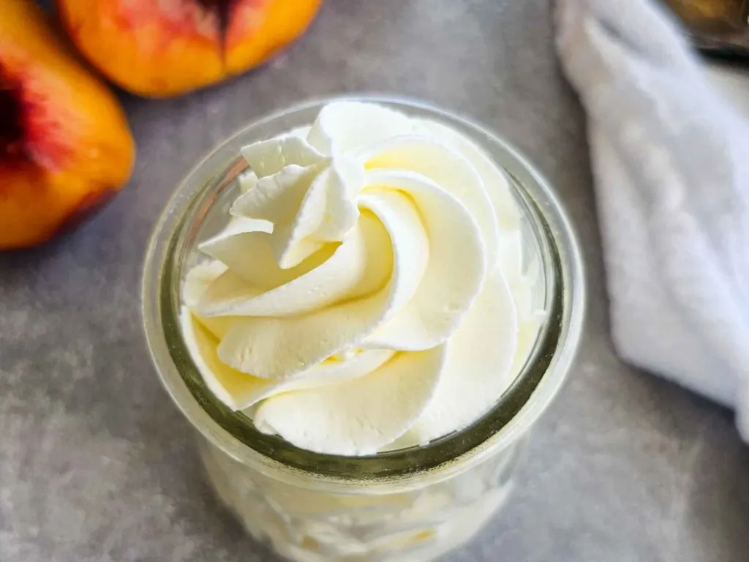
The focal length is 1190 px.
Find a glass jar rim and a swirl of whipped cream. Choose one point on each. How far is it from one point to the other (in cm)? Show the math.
Glass jar rim: at (403, 460), depth ≈ 21.4 cm
Swirl of whipped cream: at (362, 284), depth ≈ 22.1 cm
Offset in the image plane ≈ 3.2 cm
Depth offset = 22.1 - 21.4 = 0.7 cm
Total distance = sqrt(offset in the image plane^2 + depth offset^2) = sqrt(3.2^2 + 0.7^2) = 3.3 cm
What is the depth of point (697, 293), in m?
0.280
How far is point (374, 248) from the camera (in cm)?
22.0
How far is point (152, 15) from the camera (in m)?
0.280
